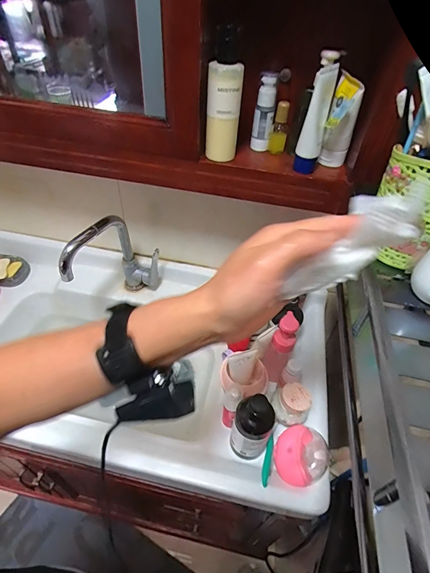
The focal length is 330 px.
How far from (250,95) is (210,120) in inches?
3.11

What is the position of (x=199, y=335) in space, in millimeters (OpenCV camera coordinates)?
(-12, 39, 259)

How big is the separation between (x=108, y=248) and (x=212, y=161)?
465mm

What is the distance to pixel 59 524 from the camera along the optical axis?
3.879ft

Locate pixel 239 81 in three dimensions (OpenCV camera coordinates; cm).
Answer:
(3.5, -30.2, 48.5)

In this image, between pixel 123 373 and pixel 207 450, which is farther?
pixel 207 450

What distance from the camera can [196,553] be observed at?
113.1 cm

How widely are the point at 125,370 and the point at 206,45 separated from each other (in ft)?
1.489

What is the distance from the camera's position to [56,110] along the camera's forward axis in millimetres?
499

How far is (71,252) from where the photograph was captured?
0.635m

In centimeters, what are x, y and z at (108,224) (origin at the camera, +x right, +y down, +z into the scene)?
(-21.9, -12.7, 67.8)

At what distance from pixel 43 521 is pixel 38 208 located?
1.101 m

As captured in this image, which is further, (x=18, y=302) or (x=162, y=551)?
(x=162, y=551)

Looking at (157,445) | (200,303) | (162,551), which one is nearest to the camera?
(200,303)

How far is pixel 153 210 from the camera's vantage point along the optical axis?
85.6cm

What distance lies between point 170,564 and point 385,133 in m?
1.355

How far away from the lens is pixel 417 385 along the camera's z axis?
319 mm

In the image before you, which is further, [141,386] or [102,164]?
[102,164]

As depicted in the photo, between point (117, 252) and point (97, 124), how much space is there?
0.432m

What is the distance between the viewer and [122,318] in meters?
0.273

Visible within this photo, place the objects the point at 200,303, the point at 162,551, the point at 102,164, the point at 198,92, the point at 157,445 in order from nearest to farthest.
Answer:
the point at 200,303, the point at 198,92, the point at 102,164, the point at 157,445, the point at 162,551

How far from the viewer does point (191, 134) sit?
53.1cm

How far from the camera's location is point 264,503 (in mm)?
571
